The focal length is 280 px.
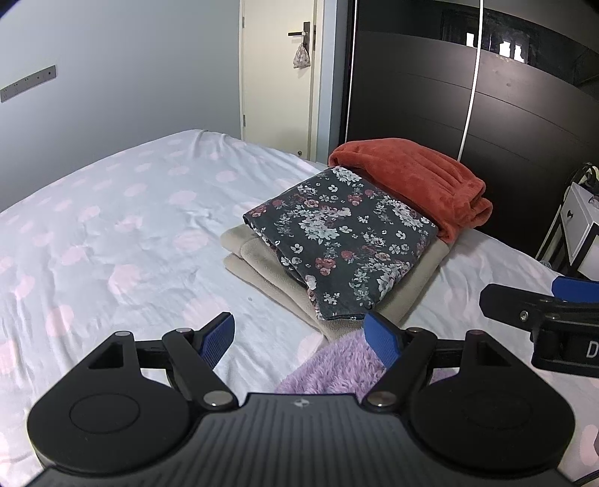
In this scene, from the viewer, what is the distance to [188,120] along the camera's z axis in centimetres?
189.0

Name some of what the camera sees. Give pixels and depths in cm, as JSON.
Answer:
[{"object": "folded beige garment", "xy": [254, 262], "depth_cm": 40.6}, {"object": "fuzzy purple sleeve", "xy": [333, 370], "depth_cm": 21.3}, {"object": "cream door", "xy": [281, 75], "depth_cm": 173.1}, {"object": "folded dark floral garment", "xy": [340, 239], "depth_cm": 38.4}, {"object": "dark sliding wardrobe", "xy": [464, 105], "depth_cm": 109.6}, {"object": "folded rust-orange fleece", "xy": [411, 184], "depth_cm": 46.0}]

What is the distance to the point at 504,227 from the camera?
1.249m

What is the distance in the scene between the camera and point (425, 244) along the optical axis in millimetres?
410

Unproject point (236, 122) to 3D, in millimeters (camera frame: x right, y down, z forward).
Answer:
(-556, -1113, 2248)

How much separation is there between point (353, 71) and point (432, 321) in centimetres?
160.8

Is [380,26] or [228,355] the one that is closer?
[228,355]

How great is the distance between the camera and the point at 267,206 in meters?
0.430

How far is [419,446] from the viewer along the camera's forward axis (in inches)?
1.64

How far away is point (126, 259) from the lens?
461 mm

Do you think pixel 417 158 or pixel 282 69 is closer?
pixel 417 158

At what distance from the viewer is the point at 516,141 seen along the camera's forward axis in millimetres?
981

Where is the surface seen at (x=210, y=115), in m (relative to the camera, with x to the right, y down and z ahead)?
(-0.734, -1.085, 2.015)

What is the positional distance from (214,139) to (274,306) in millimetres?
910

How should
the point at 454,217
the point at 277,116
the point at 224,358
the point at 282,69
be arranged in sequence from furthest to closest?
the point at 277,116 > the point at 282,69 > the point at 454,217 > the point at 224,358

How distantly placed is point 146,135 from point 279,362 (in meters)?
1.985

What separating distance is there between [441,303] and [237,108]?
92.02 inches

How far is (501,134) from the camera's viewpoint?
102.8cm
